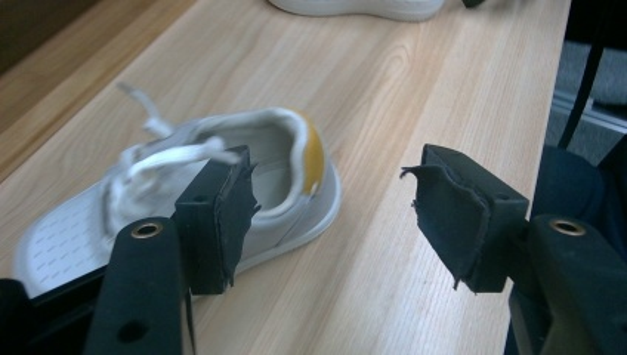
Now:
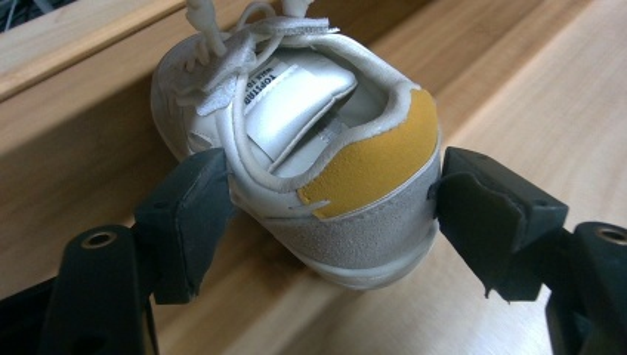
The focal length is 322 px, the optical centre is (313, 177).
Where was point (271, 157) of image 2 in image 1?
out of view
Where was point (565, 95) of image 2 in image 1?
[188, 36]
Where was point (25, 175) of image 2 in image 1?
out of view
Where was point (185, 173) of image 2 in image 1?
on the gripper
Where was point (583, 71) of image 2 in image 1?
[203, 20]
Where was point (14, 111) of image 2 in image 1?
out of view
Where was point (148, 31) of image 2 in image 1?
out of view
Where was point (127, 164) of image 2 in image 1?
out of view
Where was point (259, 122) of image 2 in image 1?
out of view
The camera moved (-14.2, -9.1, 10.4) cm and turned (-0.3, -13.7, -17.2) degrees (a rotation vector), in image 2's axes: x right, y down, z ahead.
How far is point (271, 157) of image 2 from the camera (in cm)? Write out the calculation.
Same point in image 1: out of view, so can't triangulate
Depth ≈ 10.6 cm
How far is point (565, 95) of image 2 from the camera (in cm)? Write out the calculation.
Same point in image 1: (188, 36)
Lens distortion: small
With the camera's turn undone = (188, 36) rotated by (0.3, 13.7, 17.2) degrees = (314, 22)
Shift in x = 314 − 565 = -251 px
Pixels from centre = 314 − 313 = 1 px
Depth = (focal length × move right − pixels from centre × move ahead) ÷ shift = (322 × (-14.2) − 1 × 10.4) ÷ (-251) = (-4572.4 − 10.4) ÷ (-251) = -4582.8 ÷ (-251) = 18.3 cm
